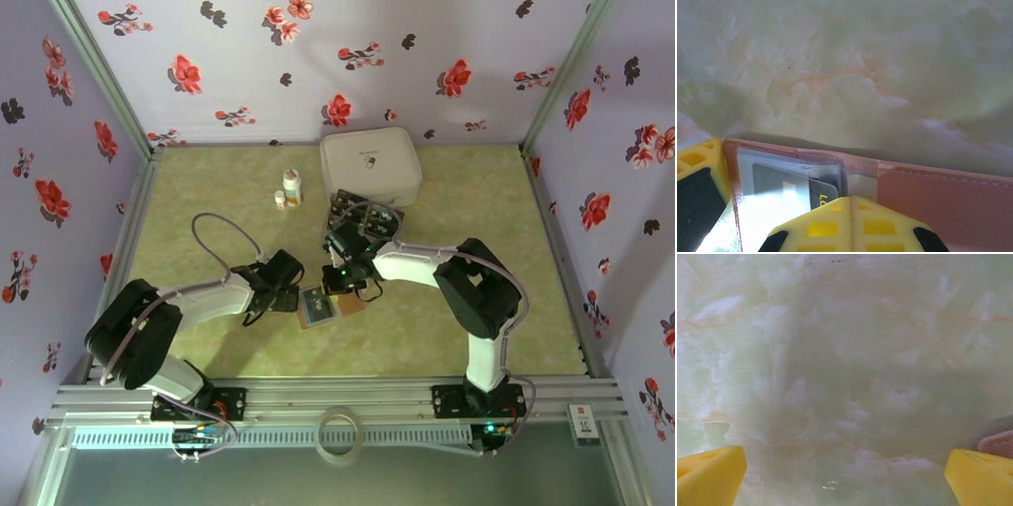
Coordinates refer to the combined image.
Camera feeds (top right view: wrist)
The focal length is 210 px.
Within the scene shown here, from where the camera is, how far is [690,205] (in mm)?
98

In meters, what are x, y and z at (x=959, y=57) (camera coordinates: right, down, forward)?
(0.040, -0.025, 0.072)

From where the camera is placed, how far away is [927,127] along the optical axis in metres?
0.081

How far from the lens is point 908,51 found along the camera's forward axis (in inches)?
3.10

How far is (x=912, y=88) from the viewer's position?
81mm

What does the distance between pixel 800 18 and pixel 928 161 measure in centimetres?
8.7

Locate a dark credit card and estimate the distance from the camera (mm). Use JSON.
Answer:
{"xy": [808, 189], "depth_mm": 107}

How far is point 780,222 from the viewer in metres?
0.123

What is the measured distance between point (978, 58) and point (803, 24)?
0.075 metres

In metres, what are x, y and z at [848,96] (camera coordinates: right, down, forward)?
(0.001, -0.014, 0.093)

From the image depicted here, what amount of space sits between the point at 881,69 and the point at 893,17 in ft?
0.066

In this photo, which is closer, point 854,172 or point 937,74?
point 937,74

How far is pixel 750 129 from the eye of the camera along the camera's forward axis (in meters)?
0.125

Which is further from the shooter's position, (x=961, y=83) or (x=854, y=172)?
(x=854, y=172)

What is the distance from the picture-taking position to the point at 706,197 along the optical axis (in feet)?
0.349

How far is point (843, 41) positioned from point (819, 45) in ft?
0.043

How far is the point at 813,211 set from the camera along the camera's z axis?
0.077m
